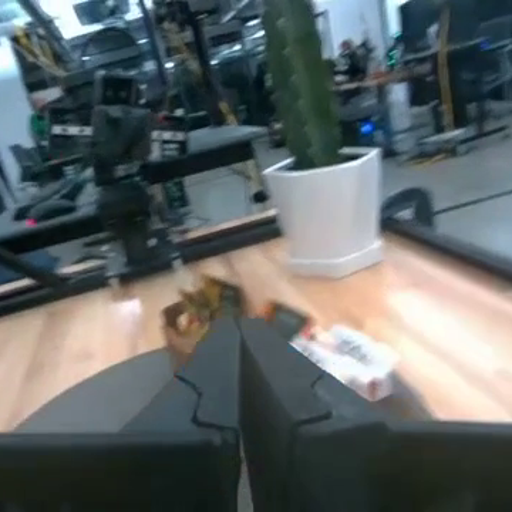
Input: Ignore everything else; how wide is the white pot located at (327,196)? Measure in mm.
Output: 122 mm
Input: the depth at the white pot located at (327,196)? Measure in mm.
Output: 547 mm
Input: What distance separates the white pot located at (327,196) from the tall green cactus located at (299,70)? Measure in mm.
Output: 151 mm
